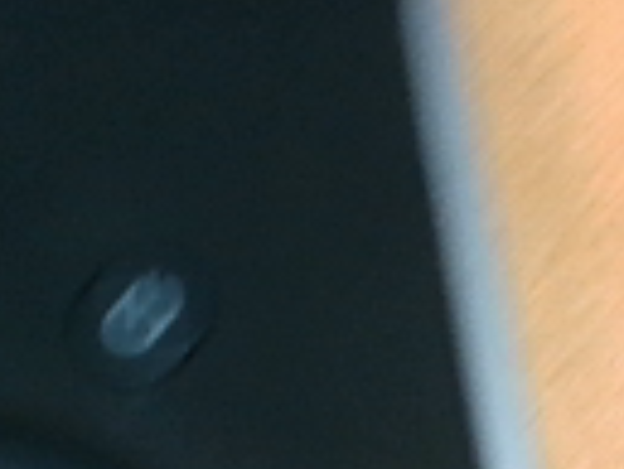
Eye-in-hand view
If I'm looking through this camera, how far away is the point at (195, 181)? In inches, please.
about 5.8 inches
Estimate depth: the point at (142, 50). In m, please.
about 0.154 metres
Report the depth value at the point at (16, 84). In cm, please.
about 15.0 centimetres
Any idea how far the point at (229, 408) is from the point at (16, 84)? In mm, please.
about 40 millimetres
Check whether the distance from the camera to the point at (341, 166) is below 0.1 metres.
no
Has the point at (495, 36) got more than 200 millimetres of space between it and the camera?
yes
